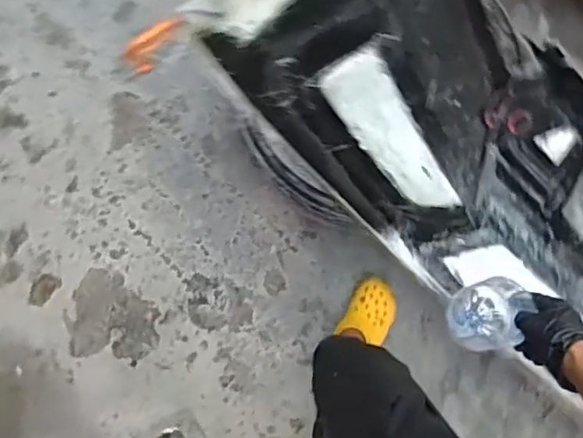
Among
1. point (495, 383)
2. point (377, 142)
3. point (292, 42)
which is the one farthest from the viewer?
point (495, 383)

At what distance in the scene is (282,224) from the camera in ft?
4.507

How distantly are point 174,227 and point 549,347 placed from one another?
994 mm

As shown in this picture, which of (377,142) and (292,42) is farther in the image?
(377,142)

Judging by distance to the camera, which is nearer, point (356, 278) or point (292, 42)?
point (292, 42)

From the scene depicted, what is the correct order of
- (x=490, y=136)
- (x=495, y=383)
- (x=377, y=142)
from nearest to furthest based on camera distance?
(x=377, y=142) < (x=490, y=136) < (x=495, y=383)

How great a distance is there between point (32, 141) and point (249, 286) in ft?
1.941

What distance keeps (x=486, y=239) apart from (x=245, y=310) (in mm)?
586

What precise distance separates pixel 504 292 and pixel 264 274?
746 mm

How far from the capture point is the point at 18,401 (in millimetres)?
1396

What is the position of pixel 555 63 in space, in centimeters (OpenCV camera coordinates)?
(53.6, -31.8, 105.8)

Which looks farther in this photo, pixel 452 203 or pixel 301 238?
pixel 301 238

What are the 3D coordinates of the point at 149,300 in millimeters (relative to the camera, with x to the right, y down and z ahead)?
(-306, 182, 1390)

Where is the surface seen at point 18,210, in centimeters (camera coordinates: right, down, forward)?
(-58.8, -2.4, 141.8)

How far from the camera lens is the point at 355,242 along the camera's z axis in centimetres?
139.7

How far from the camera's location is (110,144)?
1421 millimetres

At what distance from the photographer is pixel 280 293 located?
1.367 metres

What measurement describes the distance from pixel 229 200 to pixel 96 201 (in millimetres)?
293

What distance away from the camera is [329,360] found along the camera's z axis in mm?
851

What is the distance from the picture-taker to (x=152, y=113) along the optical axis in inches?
55.51

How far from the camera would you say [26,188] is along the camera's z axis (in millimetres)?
1421

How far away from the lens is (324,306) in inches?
53.29

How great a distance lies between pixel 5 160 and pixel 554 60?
1228 millimetres
